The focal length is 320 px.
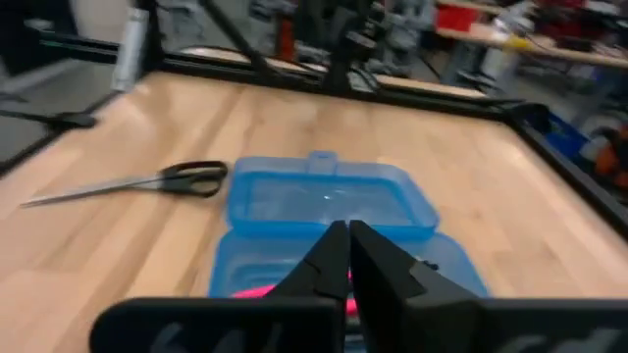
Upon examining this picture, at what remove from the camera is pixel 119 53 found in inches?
23.77

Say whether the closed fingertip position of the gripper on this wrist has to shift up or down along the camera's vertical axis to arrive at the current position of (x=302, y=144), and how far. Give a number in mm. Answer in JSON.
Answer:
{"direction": "up", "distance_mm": 68}

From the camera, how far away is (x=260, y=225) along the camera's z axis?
0.928 feet

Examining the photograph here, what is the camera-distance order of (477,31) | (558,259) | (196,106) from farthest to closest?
(477,31) → (196,106) → (558,259)

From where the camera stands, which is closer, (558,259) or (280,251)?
(280,251)

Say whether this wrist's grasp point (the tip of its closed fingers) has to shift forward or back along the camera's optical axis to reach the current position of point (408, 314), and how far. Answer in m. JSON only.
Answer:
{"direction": "back", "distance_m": 0.055}

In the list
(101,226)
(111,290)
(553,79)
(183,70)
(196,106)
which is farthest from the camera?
(553,79)

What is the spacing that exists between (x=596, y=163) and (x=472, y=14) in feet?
4.227

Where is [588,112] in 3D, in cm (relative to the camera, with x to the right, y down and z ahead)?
(205.1, -49.7, 236.7)

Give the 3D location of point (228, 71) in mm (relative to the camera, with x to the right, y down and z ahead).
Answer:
(-169, -207, 612)

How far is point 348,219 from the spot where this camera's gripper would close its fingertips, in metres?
0.242

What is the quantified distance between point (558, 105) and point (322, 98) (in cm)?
331.4

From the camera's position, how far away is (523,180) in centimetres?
46.8

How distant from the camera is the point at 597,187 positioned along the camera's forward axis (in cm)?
45.9

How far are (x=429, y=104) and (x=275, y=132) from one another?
33.5 cm

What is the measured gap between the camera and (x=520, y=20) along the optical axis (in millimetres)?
2182

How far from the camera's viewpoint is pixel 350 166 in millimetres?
410

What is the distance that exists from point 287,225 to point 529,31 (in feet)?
8.015

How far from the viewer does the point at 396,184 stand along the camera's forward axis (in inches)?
15.51

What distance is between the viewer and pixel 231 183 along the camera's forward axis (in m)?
0.366

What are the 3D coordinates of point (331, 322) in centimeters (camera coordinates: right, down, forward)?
(0.2, 1.6, 3.5)

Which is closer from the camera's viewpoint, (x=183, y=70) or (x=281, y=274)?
(x=281, y=274)

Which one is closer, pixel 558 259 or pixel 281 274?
pixel 281 274

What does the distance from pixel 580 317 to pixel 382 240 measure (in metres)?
0.053

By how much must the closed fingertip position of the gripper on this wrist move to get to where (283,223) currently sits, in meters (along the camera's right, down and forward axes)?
(-0.040, 0.022, 0.180)

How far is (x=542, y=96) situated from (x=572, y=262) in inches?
138.19

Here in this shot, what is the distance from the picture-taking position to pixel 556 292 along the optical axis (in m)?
0.308
